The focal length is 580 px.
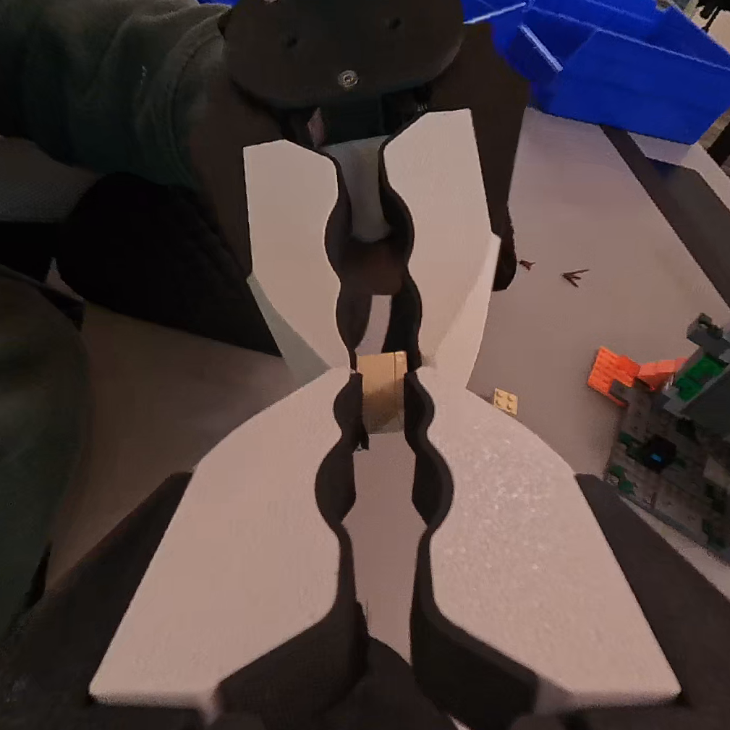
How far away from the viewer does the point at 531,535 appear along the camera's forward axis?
0.264 ft

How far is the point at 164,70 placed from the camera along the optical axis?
0.944ft

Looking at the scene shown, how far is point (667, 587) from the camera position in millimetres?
72

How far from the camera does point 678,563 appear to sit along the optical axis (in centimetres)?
7.6

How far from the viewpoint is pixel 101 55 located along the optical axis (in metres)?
0.303

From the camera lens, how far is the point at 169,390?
12.23 inches

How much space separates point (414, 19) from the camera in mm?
181

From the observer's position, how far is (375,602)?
0.264 metres

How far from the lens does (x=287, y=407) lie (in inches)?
4.39

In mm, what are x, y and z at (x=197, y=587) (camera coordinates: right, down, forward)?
(-22, 30, 74)
